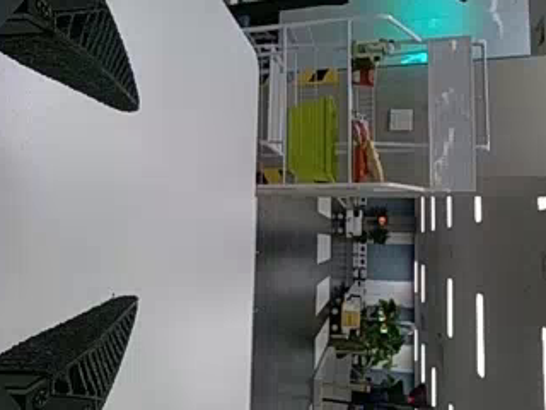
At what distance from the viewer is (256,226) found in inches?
133.97

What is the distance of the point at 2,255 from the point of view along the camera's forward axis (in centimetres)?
23.0

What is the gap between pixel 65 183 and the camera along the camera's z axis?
27.5 cm

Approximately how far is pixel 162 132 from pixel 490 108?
6.940 feet

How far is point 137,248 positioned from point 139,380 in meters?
0.127

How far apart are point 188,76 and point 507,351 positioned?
558.8cm

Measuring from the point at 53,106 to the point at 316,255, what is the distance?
6520mm

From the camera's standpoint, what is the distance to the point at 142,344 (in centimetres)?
36.3

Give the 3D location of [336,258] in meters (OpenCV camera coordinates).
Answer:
(1.598, 1.336, 9.157)

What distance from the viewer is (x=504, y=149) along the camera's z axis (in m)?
1.945

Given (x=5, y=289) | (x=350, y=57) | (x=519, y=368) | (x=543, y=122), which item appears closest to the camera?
(x=5, y=289)

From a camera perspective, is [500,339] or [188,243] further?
[500,339]

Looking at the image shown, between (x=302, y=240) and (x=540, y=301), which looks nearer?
(x=540, y=301)

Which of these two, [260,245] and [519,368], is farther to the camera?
[519,368]

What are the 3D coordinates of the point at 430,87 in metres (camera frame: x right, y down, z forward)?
(0.718, -0.532, 1.646)

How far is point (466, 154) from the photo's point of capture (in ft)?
5.267

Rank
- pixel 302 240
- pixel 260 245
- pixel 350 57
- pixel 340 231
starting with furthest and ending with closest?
pixel 340 231, pixel 302 240, pixel 260 245, pixel 350 57

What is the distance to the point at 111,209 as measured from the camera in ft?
1.058

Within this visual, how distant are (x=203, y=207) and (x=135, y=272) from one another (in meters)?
0.154

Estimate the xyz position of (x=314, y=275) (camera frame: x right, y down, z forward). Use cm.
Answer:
(72.8, 122.4, 637.9)

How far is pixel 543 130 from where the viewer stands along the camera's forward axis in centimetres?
190.1

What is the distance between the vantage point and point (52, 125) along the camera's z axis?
0.864 feet

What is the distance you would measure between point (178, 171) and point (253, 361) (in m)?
3.210
